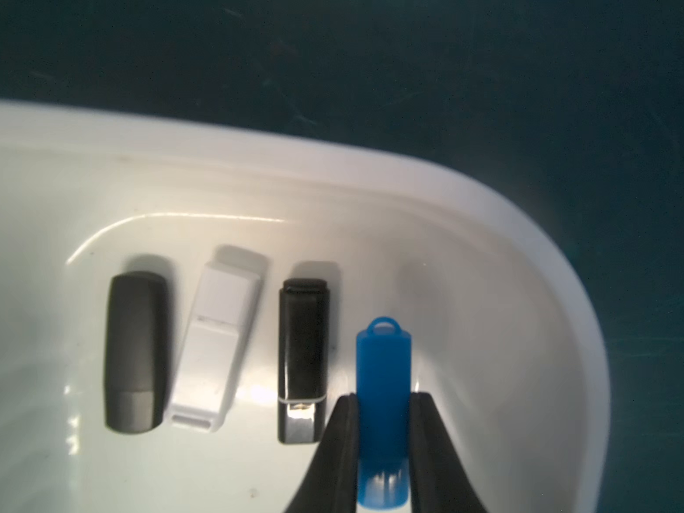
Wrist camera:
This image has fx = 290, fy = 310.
From one end to the other, the slim white drive near <227, 288> is roughly 0.06 m.
The picture puts the blue drive near <385, 343> at a depth of 0.09 m.
